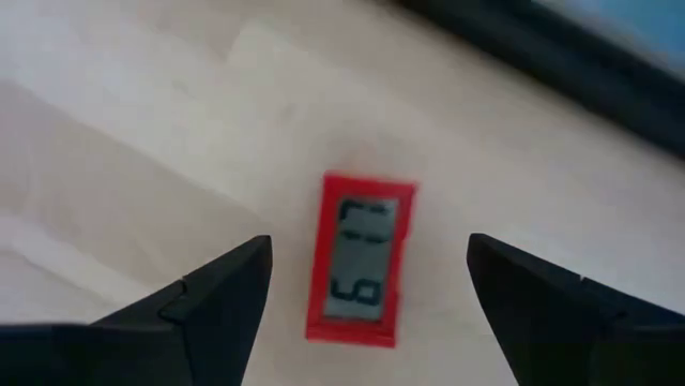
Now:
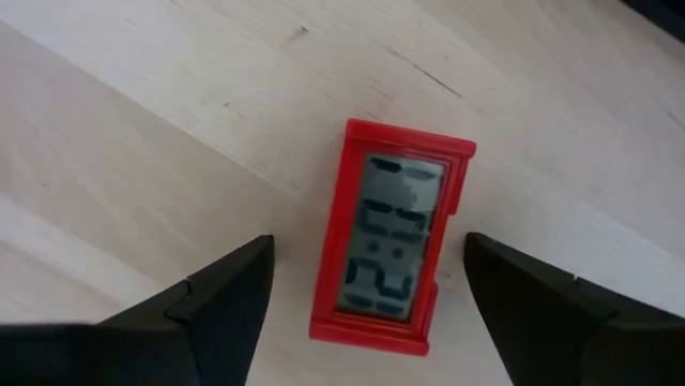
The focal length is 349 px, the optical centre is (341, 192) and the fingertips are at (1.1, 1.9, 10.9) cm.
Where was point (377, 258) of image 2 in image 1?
[353, 275]
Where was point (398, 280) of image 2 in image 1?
[369, 291]
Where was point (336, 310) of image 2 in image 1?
[325, 316]
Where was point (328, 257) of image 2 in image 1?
[312, 275]
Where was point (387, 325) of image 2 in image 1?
[364, 325]
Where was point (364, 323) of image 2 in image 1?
[346, 325]
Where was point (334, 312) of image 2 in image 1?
[324, 318]
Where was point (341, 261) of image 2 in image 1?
[326, 278]
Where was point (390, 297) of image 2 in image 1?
[364, 304]
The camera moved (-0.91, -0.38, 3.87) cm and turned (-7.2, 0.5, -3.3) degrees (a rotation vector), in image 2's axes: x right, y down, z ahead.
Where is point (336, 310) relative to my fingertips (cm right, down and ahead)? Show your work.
In image 1: (325, 316)
Lens distortion: small
Corrected for the turn = (325, 316) rotated by (7.2, -0.5, 3.3) degrees = (317, 267)
Shift in y = 267 - 310 = -43 px
Pixels from centre = 267 - 192 = 75 px
Depth = (focal length * move down - pixels from centre * move ahead) / shift = (349 * (-0.38) - 75 * 3.87) / (-43) = (-132.62 - 290.25) / (-43) = -422.87 / (-43) = 9.8 cm
Right of the camera = (x - centre x) * depth / focal length = (336 - 341) * 9.8 / 349 = -0.1 cm
Down from the camera = (y - centre y) * depth / focal length = (310 - 192) * 9.8 / 349 = 3.3 cm
Offset = (right, down, depth) - fingertips = (-0.1, 3.3, 9.8) - (1.1, 1.9, 10.9) = (-1.2, 1.4, -1.1) cm
Between the fingers? maybe
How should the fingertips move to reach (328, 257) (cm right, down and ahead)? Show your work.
In image 1: (312, 275)
Lens distortion: small
Corrected for the turn = (312, 275) rotated by (7.2, -0.5, 3.3) degrees = (306, 228)
Shift in y = 228 - 257 = -29 px
Pixels from centre = 228 - 192 = 36 px
Depth = (focal length * move down - pixels from centre * move ahead) / shift = (349 * (-0.38) - 36 * 3.87) / (-29) = (-132.62 - 139.32) / (-29) = -271.94 / (-29) = 9.4 cm
Right of the camera = (x - centre x) * depth / focal length = (328 - 341) * 9.4 / 349 = -0.4 cm
Down from the camera = (y - centre y) * depth / focal length = (257 - 192) * 9.4 / 349 = 1.8 cm
Offset = (right, down, depth) - fingertips = (-0.4, 1.8, 9.4) - (1.1, 1.9, 10.9) = (-1.5, -0.1, -1.5) cm
Between the fingers? yes
